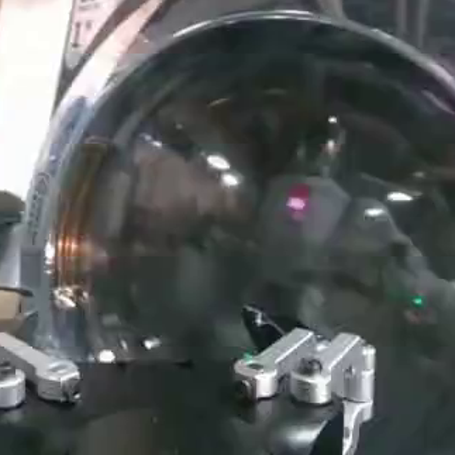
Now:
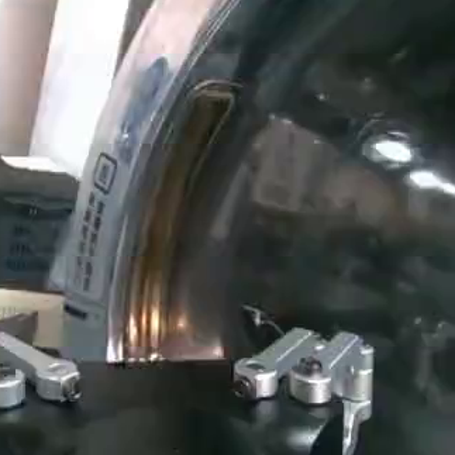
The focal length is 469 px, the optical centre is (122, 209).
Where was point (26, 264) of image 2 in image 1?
out of view
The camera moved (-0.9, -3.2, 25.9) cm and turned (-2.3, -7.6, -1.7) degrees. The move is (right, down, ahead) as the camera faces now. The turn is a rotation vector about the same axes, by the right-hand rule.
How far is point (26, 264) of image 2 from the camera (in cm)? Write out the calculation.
In image 1: out of view, so can't triangulate
Depth ≈ 164.0 cm
